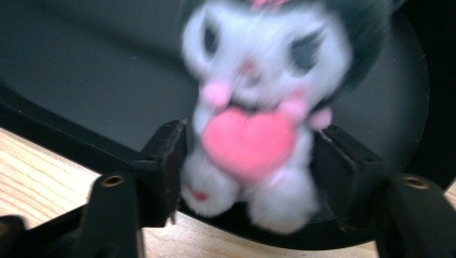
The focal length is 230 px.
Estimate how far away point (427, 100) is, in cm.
12.4
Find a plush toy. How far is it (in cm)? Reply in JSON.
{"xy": [279, 53], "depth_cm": 7.4}
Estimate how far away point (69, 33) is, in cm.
14.0
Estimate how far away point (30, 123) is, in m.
0.129
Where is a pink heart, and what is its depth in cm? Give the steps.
Pixel: (247, 142)
Endpoints: (203, 140), (291, 151)
Size in pixels = √((291 − 203)² + (151 − 140)²) = 89 px
True size ≈ 3.0 cm
Distance = focal length × true size / size in pixels = 230 × 3.0 / 89 = 7.8 cm
